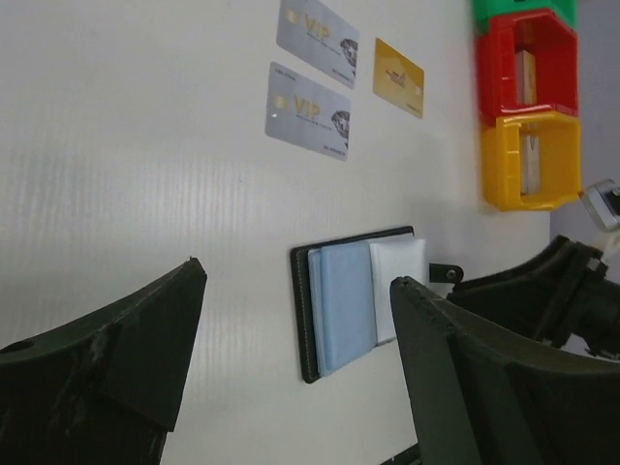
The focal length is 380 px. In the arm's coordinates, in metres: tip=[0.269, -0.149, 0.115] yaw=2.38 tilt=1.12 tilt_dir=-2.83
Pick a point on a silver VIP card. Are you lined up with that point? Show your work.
Silver VIP card: at (308, 115)
Going straight down, the gripper lands at: (181, 274)
Gap right in the image: about 0.098 m
Gap up in the image: about 0.117 m
Image right, in the arm's axes = (cos(yaw), sin(yaw)) = (cos(2.38), sin(2.38)) = (-0.724, 0.690)
Image up, in the arm's axes = (-sin(yaw), cos(yaw)) = (-0.690, -0.724)
Move = gap right * image right + gap up * image up = 0.098 * (-0.724, 0.690) + 0.117 * (-0.690, -0.724) = (-0.152, -0.017) m
Goal = tip + move = (0.269, -0.149) + (-0.152, -0.017) = (0.117, -0.166) m
Length of the move = sqrt((-0.152)^2 + (-0.017)^2) = 0.153 m
Lined up (within 0.02 m)? 0.153 >= 0.02, so no
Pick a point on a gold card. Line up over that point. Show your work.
Gold card: at (399, 77)
Going straight down, the gripper lands at: (181, 274)
Gap right in the image: about 0.219 m
Gap up in the image: about 0.184 m
Image right, in the arm's axes = (cos(yaw), sin(yaw)) = (cos(2.38), sin(2.38)) = (-0.724, 0.690)
Image up, in the arm's axes = (-sin(yaw), cos(yaw)) = (-0.690, -0.724)
Move = gap right * image right + gap up * image up = 0.219 * (-0.724, 0.690) + 0.184 * (-0.690, -0.724) = (-0.286, 0.018) m
Goal = tip + move = (0.269, -0.149) + (-0.286, 0.018) = (-0.017, -0.131) m
Length of the move = sqrt((-0.286)^2 + 0.018^2) = 0.287 m
Lined up to begin with (within 0.02 m)? 0.287 >= 0.02, so no
